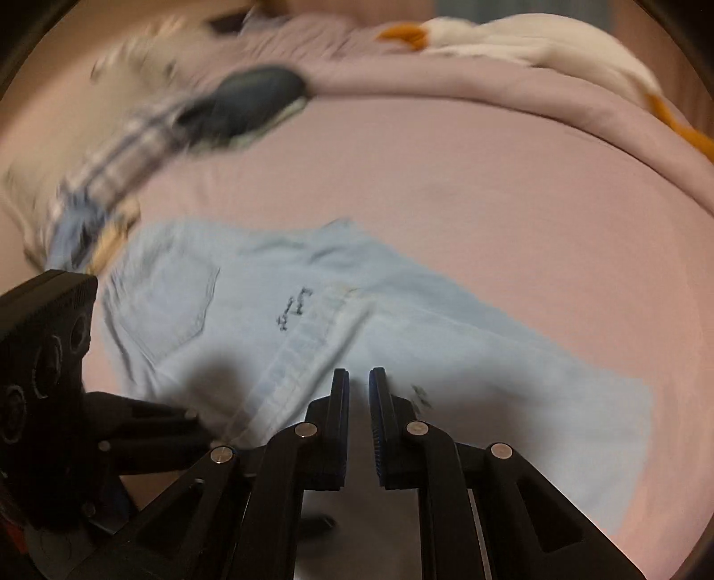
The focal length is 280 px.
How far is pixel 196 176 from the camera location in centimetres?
42.9

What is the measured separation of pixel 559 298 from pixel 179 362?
281 millimetres

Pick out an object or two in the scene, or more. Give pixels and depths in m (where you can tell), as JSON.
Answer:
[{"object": "white plush duck", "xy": [512, 35]}, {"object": "pink bed", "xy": [446, 178], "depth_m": 0.271}]

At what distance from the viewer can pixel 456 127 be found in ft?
1.086

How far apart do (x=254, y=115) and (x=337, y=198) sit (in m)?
0.327

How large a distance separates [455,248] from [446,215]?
0.150 ft

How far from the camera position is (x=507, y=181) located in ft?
0.823

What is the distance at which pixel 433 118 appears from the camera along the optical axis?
35.7cm

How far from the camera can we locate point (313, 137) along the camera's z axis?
0.396 metres

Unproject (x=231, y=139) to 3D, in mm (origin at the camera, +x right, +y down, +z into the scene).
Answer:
(-256, -335, 450)

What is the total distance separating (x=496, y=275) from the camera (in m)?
0.188

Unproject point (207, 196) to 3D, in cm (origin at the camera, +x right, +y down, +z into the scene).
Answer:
(-23.7, -16.9, 36.8)

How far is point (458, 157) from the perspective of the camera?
28.8cm

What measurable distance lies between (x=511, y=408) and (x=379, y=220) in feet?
0.644

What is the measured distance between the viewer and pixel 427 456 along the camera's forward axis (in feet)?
0.214

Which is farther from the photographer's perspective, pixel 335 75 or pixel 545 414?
pixel 335 75

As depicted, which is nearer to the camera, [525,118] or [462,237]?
[462,237]

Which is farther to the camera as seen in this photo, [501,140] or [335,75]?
[335,75]
